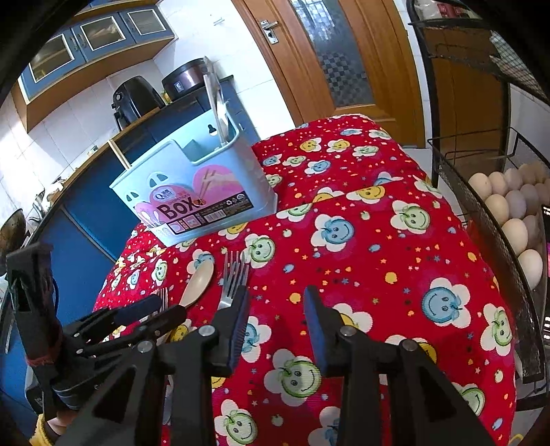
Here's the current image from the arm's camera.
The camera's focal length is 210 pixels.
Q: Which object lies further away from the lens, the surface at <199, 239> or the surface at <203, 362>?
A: surface at <199, 239>
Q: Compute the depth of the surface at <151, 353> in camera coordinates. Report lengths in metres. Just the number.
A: 0.061
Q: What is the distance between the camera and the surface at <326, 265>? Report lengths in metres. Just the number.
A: 0.167
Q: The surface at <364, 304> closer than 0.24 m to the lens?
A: yes
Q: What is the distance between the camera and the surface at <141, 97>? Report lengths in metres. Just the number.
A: 0.731
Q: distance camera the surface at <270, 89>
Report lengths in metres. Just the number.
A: 1.116
